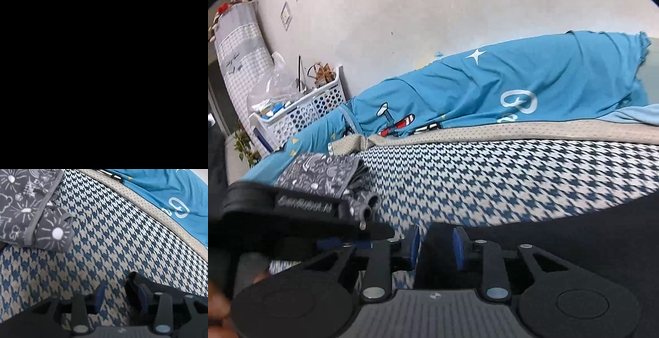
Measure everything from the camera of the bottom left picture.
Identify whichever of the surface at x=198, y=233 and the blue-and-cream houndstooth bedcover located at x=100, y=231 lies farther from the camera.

surface at x=198, y=233

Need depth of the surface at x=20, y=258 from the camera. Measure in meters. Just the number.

0.194

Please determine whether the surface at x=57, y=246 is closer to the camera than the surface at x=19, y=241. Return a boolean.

False

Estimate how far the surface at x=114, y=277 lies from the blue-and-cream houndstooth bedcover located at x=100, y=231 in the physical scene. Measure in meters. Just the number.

0.100

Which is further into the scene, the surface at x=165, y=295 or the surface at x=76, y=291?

surface at x=76, y=291

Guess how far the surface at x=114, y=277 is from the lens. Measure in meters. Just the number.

0.238

